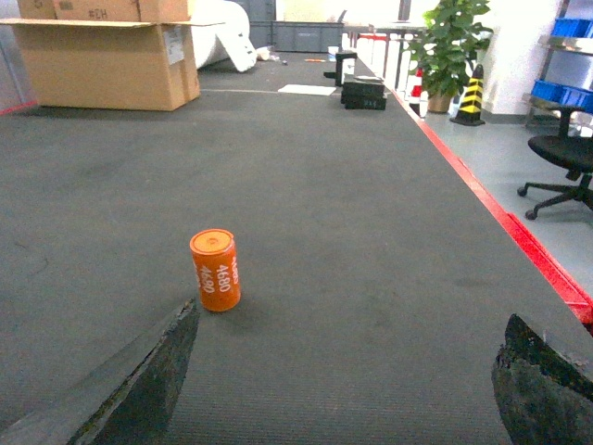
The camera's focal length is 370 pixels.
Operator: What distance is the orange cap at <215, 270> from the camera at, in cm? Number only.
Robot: 37.8
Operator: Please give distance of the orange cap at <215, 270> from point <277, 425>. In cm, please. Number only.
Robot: 15.6
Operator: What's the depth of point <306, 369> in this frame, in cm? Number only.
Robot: 35.2
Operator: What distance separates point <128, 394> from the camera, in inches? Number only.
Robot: 2.7
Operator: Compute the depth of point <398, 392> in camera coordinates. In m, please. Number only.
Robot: 0.336
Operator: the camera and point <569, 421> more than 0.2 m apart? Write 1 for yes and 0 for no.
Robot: 0
